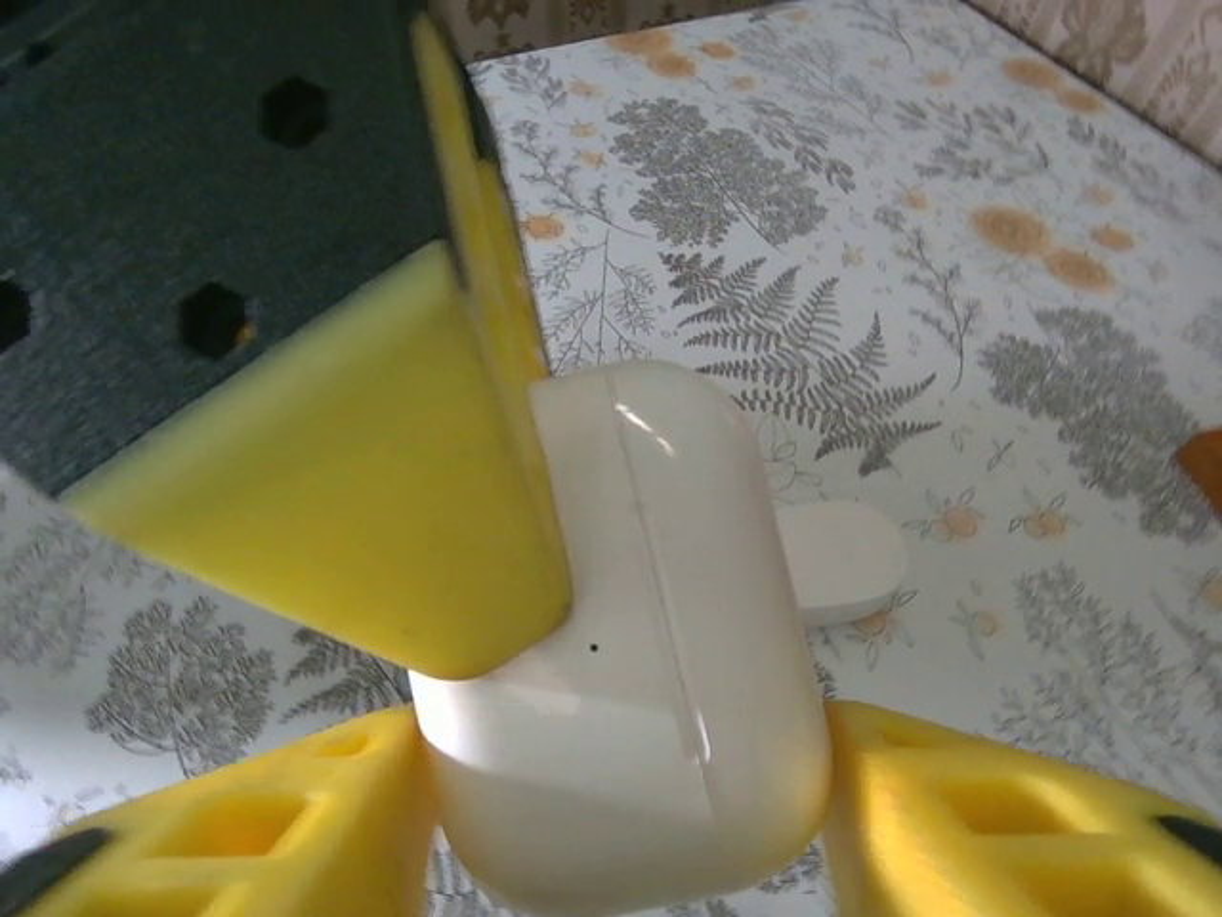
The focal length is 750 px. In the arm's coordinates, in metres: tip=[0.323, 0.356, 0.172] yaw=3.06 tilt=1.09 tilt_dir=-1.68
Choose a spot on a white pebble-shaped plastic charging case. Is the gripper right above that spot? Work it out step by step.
White pebble-shaped plastic charging case: at (638, 765)
Where the gripper would land: (626, 742)
Offset right in the image ≈ 0.000 m
Offset up in the image ≈ -0.008 m
Image right, in the arm's axes = (cos(yaw), sin(yaw)) = (cos(3.06), sin(3.06)) = (-0.997, 0.082)
Image up, in the arm's axes = (-sin(yaw), cos(yaw)) = (-0.082, -0.997)
Move = offset right × image right + offset up × image up = 0.000 × (-0.997, 0.082) + (-0.008) × (-0.082, -0.997) = (0.001, 0.008) m
Goal = tip + move = (0.323, 0.356) + (0.001, 0.008) = (0.324, 0.364) m
Distance to move = √(0.001² + 0.008²) = 0.008 m
Lined up (within 0.02 m)? 0.008 < 0.02, so yes
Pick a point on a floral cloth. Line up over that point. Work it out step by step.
Floral cloth: at (940, 262)
Where the gripper would land: (626, 742)
Offset right in the image ≈ 0.175 m
Offset up in the image ≈ 0.283 m
Image right, in the arm's axes = (cos(yaw), sin(yaw)) = (cos(3.06), sin(3.06)) = (-0.997, 0.082)
Image up, in the arm's axes = (-sin(yaw), cos(yaw)) = (-0.082, -0.997)
Move = offset right × image right + offset up × image up = 0.175 × (-0.997, 0.082) + 0.283 × (-0.082, -0.997) = (-0.198, -0.268) m
Goal = tip + move = (0.323, 0.356) + (-0.198, -0.268) = (0.125, 0.088) m
Distance to move = √((-0.198)² + (-0.268)²) = 0.333 m
Lined up to begin with (within 0.02 m)? 0.333 ≥ 0.02, so no
